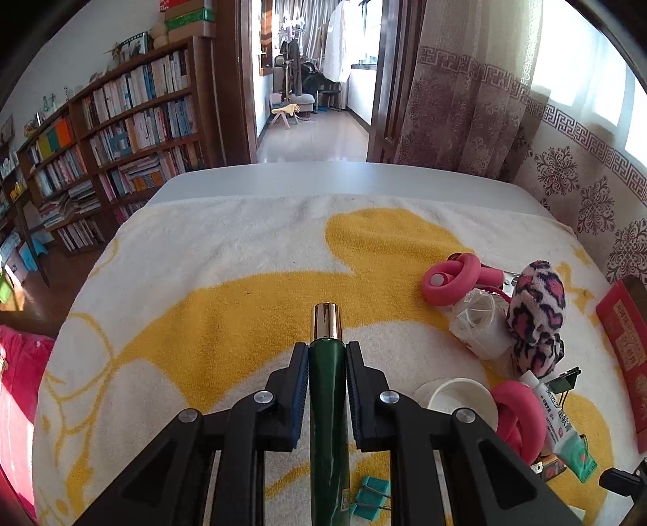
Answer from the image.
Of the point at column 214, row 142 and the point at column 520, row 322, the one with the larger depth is the point at column 214, row 142.
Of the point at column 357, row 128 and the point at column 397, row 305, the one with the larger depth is the point at column 357, row 128.
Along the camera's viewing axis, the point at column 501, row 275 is 18.2 cm out.
